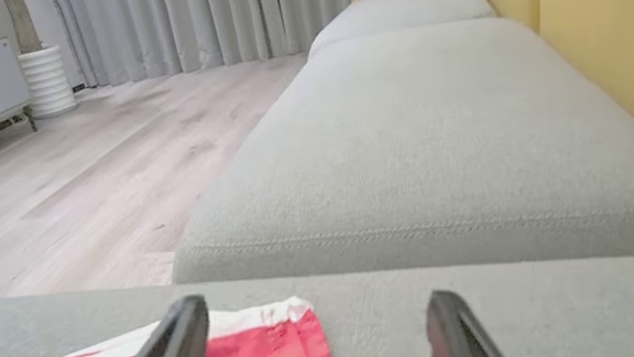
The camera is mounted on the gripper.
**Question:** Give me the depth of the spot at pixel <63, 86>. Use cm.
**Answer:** I'd estimate 333.3 cm.

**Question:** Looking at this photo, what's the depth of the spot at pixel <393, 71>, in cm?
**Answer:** The spot at pixel <393, 71> sits about 101.2 cm away.

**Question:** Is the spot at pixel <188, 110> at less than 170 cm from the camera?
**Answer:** No.

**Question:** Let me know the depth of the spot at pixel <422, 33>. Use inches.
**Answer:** 53.1 in from the camera.

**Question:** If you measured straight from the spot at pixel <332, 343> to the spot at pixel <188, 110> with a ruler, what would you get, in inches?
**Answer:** Looks like 100.8 in.

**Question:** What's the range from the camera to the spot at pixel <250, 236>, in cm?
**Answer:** Maybe 57.4 cm.

